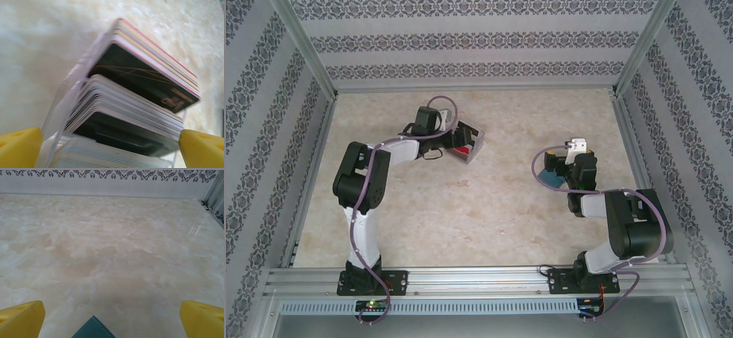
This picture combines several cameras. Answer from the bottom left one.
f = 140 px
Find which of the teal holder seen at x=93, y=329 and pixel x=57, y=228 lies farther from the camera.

Pixel x=57, y=228.

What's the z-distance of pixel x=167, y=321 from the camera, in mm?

168 mm.

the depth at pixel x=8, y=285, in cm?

19.4 cm.

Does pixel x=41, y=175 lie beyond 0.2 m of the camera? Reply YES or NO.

YES.

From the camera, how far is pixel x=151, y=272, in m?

0.217 m.

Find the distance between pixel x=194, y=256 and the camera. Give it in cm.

24.3 cm.

